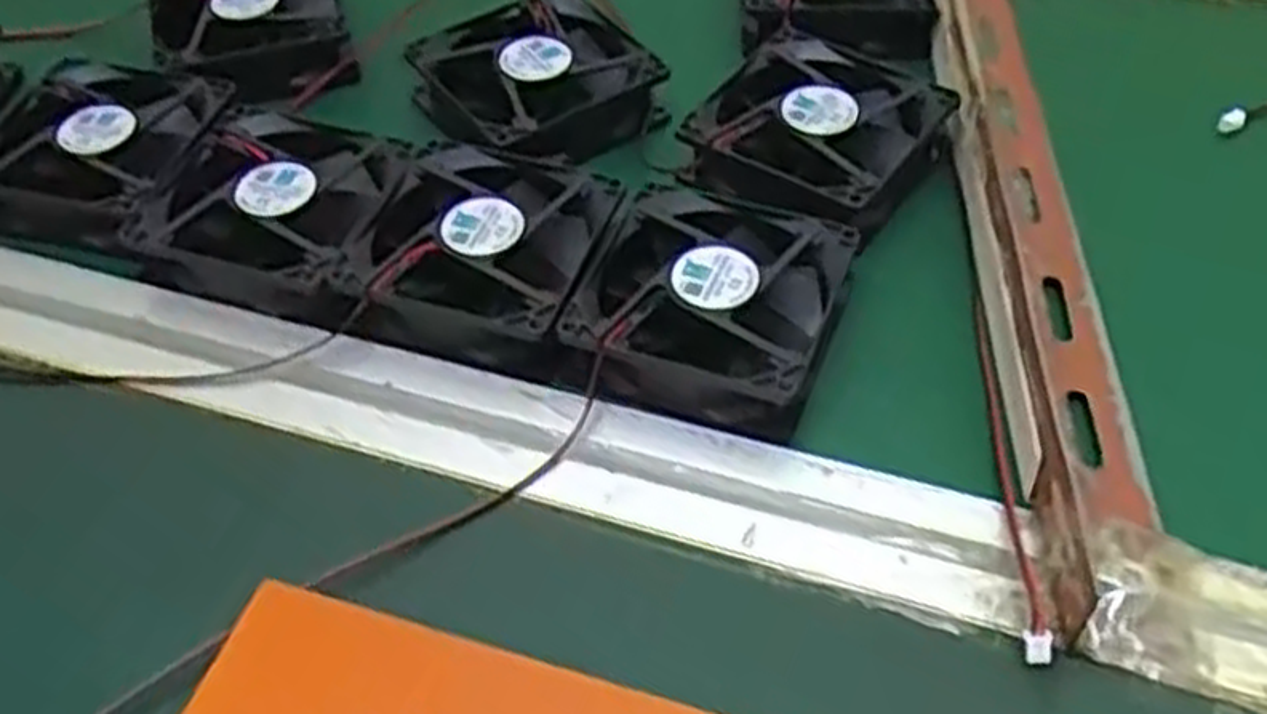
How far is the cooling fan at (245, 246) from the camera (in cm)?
44.6
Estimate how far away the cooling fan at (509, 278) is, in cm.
42.9
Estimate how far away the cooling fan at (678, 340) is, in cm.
40.8
